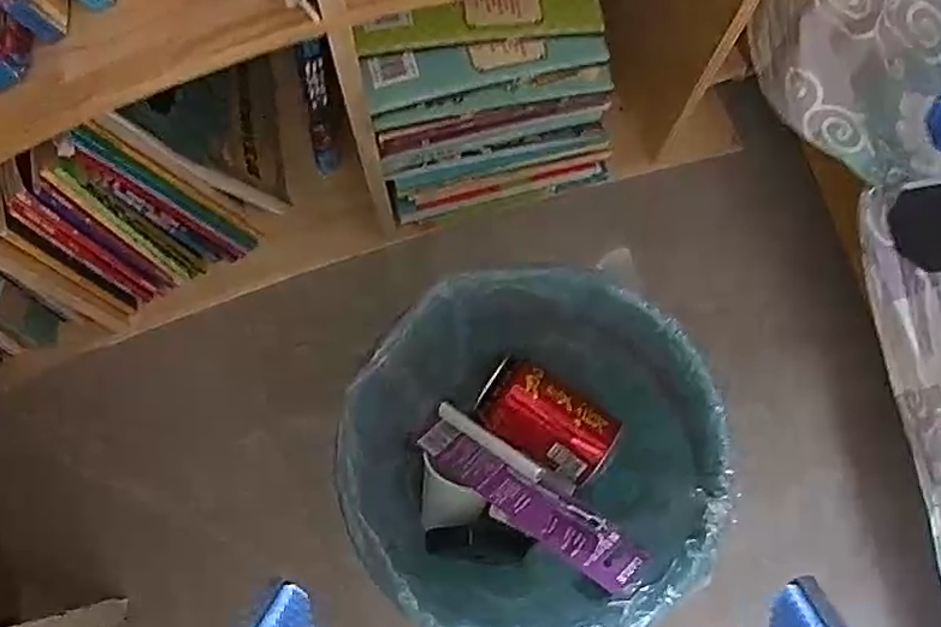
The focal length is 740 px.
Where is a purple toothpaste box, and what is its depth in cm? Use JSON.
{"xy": [539, 504], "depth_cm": 54.8}
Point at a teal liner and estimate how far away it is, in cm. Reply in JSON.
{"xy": [660, 396], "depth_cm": 52.1}
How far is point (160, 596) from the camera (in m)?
0.65
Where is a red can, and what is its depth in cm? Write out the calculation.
Position in the image: (548, 410)
Endpoints: (524, 454), (567, 389)
Span in pixels = sqrt((567 - 524)^2 + (454 - 389)^2) = 78 px
Physical span ≈ 6.3 cm
Distance = focal length * physical span / span in pixels = 740 * 6.3 / 78 = 59.8 cm
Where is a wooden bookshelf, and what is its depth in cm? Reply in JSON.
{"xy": [154, 47], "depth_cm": 34.1}
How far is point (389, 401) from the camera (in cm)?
49.1
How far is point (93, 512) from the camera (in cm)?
65.5
